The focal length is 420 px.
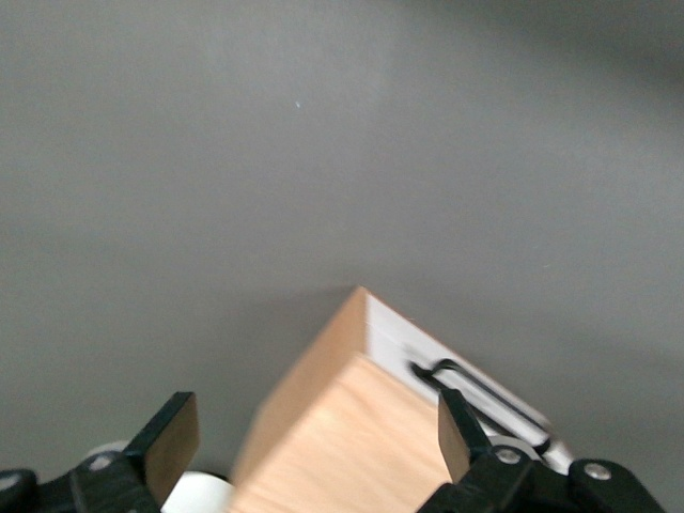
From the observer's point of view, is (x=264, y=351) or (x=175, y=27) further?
(x=264, y=351)

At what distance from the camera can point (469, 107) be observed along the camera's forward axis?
1.688 ft

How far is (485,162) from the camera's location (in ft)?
1.742

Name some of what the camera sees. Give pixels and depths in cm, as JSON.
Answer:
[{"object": "box", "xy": [353, 437], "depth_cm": 39.5}]

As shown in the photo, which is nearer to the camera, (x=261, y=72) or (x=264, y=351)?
(x=261, y=72)

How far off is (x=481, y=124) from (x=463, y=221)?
125mm

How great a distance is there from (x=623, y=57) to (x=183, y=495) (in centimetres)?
86.8

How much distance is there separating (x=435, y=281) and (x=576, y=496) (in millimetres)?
487

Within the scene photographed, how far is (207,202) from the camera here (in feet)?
1.836

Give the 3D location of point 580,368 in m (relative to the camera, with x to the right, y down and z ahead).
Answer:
(0.343, 0.156, 0.599)

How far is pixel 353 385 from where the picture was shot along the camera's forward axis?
0.382 metres

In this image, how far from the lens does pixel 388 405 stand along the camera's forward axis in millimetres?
385

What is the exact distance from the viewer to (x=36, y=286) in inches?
23.77

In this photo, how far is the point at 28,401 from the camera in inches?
25.80

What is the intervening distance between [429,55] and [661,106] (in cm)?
29.2

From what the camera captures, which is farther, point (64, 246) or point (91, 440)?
point (91, 440)

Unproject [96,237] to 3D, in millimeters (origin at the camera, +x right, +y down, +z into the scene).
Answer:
(-351, -33, 580)

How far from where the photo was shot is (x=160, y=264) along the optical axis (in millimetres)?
586
